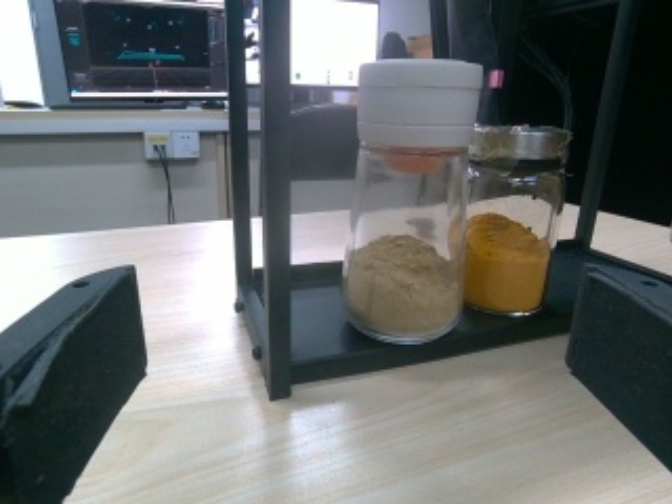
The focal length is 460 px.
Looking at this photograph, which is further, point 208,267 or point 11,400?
point 208,267

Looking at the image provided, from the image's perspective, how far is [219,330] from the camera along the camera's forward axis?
0.996 ft

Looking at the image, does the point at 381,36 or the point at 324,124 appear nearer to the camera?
the point at 324,124

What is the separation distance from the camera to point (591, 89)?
1485 millimetres

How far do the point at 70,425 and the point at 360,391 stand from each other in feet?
0.621

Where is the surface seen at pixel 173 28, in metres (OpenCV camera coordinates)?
(-0.626, -0.860, 1.718)

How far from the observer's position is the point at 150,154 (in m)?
1.484

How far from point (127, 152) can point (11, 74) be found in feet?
8.072

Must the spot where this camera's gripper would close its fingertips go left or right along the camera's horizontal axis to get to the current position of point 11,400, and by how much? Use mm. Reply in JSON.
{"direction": "left", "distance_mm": 46}

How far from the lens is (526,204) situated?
310 millimetres

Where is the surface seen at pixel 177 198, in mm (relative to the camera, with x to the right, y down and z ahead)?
(-557, -188, 1575)

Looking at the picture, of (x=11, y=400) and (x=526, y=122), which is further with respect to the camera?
(x=526, y=122)

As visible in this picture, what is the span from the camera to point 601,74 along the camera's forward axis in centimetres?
145.8

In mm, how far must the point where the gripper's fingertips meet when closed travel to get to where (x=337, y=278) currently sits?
253

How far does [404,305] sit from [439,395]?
51 mm

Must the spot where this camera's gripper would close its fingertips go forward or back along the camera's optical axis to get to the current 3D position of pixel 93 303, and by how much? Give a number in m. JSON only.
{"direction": "back", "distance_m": 0.038}

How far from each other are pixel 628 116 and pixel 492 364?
1.441 m

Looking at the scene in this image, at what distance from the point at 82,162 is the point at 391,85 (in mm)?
1467

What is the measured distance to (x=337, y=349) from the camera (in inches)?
10.28

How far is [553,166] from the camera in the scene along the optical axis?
1.028ft

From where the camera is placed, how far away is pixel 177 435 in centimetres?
20.5

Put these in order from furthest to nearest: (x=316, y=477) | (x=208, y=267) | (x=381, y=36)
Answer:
(x=381, y=36) > (x=208, y=267) > (x=316, y=477)

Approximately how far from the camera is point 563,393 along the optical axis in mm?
248

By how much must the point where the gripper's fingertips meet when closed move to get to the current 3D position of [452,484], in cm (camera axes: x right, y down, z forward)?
(4.4, 8.6, 7.3)

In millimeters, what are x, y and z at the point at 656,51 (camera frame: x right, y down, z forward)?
(888, -558, 1313)

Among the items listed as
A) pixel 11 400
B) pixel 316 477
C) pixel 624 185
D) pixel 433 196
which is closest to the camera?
pixel 11 400

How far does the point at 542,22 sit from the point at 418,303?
161.3 cm
